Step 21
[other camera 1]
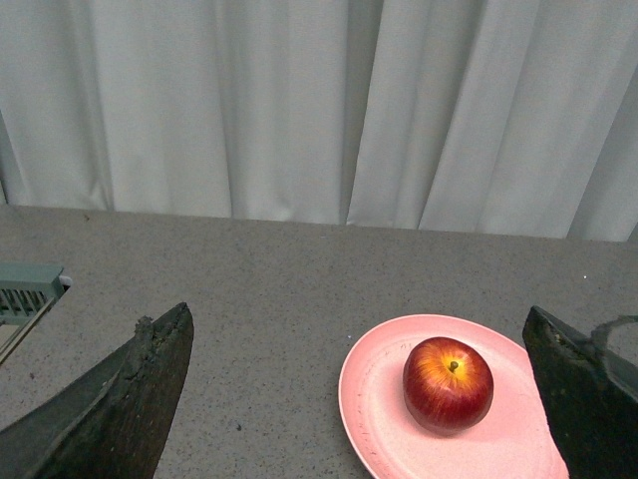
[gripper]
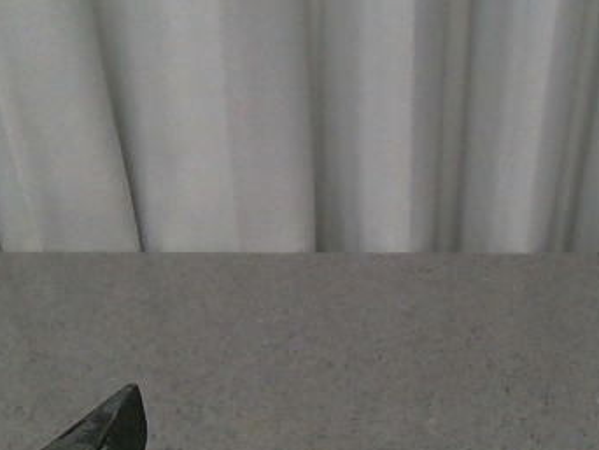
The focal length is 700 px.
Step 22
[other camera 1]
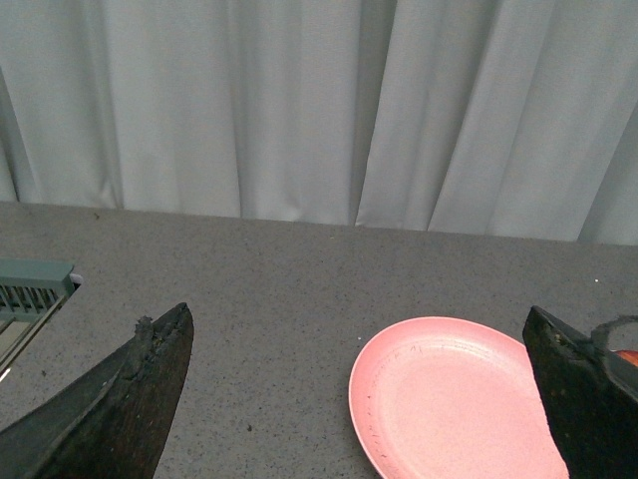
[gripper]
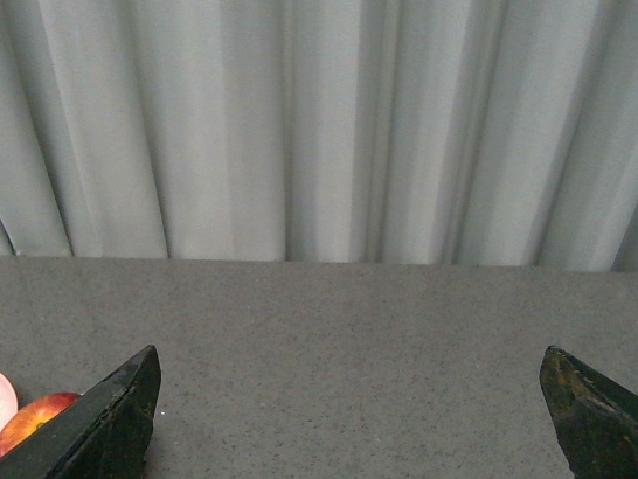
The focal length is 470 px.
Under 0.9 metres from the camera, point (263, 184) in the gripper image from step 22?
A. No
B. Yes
B
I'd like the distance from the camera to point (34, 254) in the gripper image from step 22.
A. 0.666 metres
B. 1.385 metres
A
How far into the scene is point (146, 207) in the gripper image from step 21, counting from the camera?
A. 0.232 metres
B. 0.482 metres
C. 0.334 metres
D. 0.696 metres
D
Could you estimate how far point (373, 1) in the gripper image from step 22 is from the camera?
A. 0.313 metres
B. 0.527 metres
B
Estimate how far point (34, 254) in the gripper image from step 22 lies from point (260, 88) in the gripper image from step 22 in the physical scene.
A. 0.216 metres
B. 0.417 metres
B
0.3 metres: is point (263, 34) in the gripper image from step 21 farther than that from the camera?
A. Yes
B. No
A
